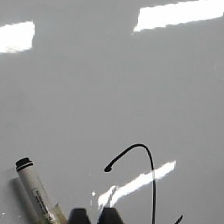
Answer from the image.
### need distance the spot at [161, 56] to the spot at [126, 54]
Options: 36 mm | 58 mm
58 mm

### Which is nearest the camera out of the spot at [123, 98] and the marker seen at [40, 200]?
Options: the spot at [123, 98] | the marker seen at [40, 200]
the marker seen at [40, 200]

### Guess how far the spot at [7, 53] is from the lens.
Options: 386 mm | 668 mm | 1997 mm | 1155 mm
386 mm

